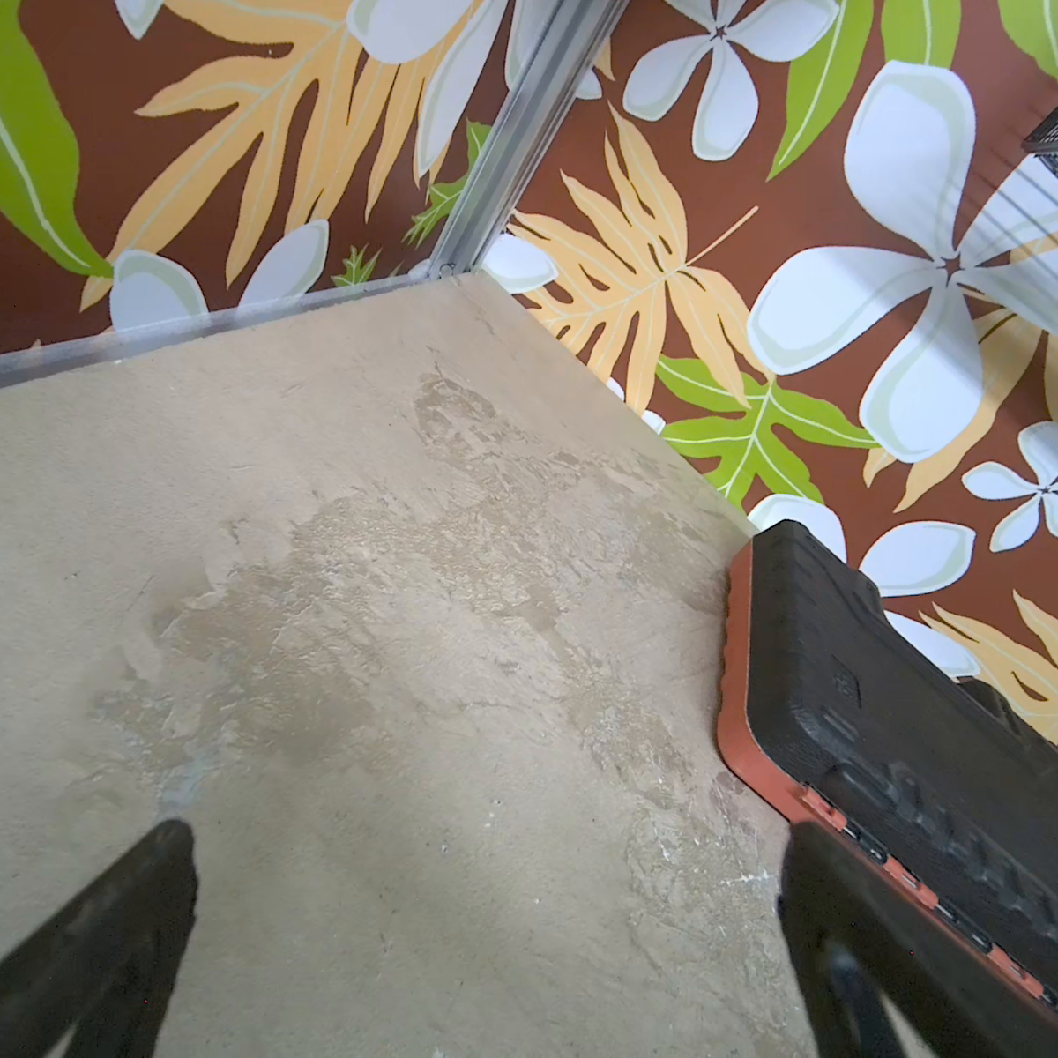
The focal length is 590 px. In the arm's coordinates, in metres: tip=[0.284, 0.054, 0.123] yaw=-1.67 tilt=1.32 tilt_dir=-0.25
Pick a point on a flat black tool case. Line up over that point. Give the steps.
Flat black tool case: at (928, 778)
Spot straight below the gripper: (266, 1003)
Offset right in the picture ≈ 0.290 m
Offset up in the picture ≈ 0.097 m
Picture right, in the arm's axes = (cos(yaw), sin(yaw)) = (cos(-1.67), sin(-1.67)) = (-0.099, -0.995)
Picture up, in the arm's axes = (-sin(yaw), cos(yaw)) = (0.995, -0.099)
Move = offset right × picture right + offset up × picture up = 0.290 × (-0.099, -0.995) + 0.097 × (0.995, -0.099) = (0.068, -0.298) m
Goal = tip + move = (0.284, 0.054) + (0.068, -0.298) = (0.352, -0.244) m
Length of the move = √(0.068² + (-0.298)²) = 0.306 m
Lined up to begin with (within 0.02 m)? 0.306 ≥ 0.02, so no
